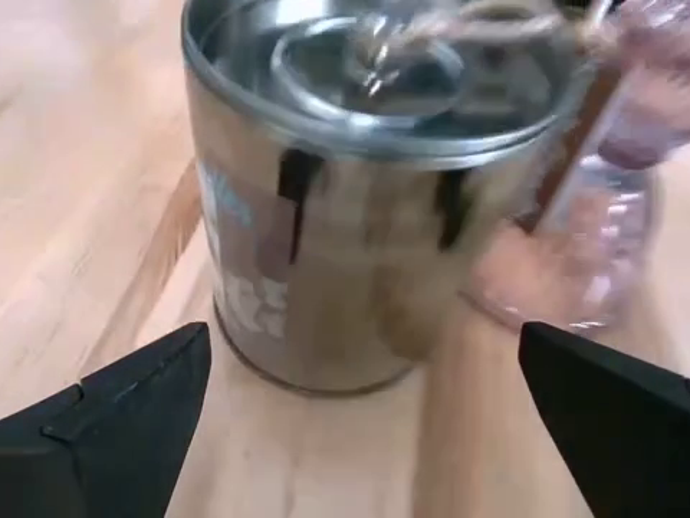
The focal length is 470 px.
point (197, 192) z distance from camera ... 18 centimeters
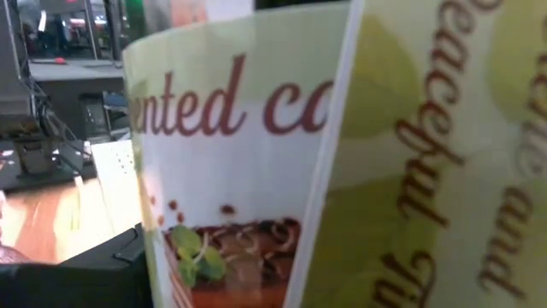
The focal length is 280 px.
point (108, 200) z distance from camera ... 19 centimeters
